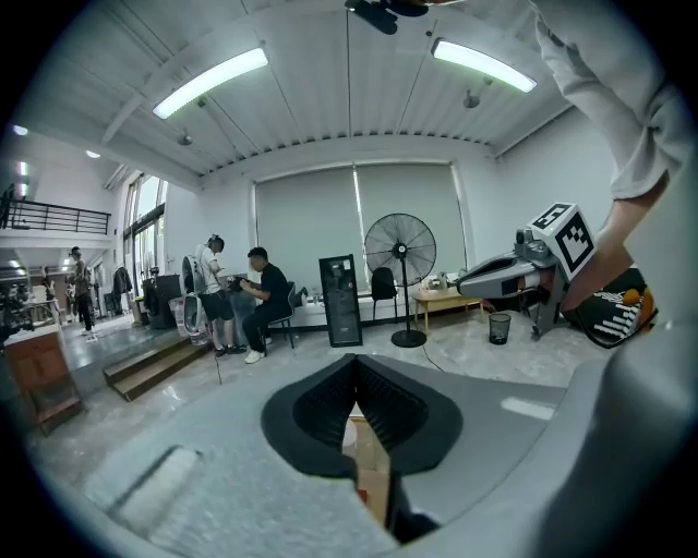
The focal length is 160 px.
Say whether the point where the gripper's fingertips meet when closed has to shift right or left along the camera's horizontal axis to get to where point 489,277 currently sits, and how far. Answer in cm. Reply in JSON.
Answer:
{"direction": "right", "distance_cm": 18.7}

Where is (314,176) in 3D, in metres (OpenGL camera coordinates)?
(-0.620, 1.629, -2.394)

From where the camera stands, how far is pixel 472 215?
2.243 m

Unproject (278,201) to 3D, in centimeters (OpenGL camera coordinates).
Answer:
(-121.7, 123.7, -243.1)

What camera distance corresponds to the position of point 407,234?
5.425 feet

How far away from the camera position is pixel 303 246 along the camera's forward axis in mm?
2483

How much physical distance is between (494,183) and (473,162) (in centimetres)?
53.7

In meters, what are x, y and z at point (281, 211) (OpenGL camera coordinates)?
(-1.148, 1.043, -2.445)

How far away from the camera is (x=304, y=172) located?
237.0 cm

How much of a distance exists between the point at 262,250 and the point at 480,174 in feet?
11.935

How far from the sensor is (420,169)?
2.382 m

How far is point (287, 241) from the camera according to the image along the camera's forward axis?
2.481m

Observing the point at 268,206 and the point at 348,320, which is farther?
the point at 268,206

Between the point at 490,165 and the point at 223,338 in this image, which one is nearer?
the point at 223,338

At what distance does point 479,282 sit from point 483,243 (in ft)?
9.532

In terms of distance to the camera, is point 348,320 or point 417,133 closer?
point 348,320

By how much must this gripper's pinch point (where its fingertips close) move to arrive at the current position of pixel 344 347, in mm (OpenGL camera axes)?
(-111, -775, -1718)

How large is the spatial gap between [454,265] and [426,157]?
1.850 m

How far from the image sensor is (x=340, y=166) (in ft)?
7.690

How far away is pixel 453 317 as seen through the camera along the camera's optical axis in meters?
2.197

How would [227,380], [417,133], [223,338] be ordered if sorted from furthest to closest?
[417,133]
[223,338]
[227,380]

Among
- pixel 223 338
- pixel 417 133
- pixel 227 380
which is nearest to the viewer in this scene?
pixel 227 380

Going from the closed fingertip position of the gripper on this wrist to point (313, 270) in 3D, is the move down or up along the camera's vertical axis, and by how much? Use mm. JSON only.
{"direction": "up", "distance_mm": 138}

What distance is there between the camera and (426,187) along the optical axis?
2.408m

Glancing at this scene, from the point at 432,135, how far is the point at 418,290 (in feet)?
8.376

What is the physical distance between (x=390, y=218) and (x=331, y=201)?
1.216m

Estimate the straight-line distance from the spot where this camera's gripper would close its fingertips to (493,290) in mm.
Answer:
203
